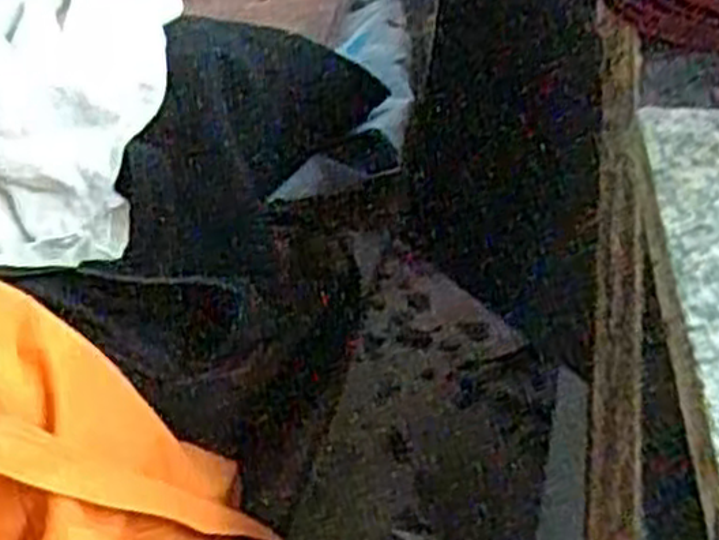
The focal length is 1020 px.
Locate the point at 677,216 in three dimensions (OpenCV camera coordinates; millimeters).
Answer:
(97, -17, 328)

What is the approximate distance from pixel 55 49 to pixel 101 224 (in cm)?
11.8

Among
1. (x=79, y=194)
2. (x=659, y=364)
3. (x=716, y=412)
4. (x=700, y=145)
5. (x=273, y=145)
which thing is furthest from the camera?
(x=273, y=145)

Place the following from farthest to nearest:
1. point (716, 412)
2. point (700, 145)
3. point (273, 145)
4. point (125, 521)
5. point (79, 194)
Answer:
1. point (273, 145)
2. point (79, 194)
3. point (125, 521)
4. point (700, 145)
5. point (716, 412)

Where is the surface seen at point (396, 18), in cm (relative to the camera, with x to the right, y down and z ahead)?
(3.0, -20.3, 82.9)

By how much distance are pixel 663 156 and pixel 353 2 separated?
52.0 cm

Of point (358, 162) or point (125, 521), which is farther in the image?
point (358, 162)

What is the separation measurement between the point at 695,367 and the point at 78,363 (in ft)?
1.032

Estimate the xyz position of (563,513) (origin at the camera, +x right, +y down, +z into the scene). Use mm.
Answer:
(105, 126, 553)

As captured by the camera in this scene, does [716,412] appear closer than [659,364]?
Yes

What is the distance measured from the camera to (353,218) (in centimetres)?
68.5

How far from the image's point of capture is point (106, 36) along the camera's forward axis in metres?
0.625

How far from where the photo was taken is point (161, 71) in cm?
62.1

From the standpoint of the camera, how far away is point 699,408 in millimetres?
281

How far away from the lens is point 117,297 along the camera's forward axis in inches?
22.00

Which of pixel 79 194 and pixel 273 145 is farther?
pixel 273 145

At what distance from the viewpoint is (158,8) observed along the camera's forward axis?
64.3cm

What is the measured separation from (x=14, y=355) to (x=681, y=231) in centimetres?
30.3

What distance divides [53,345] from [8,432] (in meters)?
0.070

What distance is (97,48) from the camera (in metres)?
0.625

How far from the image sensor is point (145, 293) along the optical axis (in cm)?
56.1

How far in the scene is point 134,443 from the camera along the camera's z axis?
0.487m

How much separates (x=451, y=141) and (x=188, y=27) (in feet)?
0.631
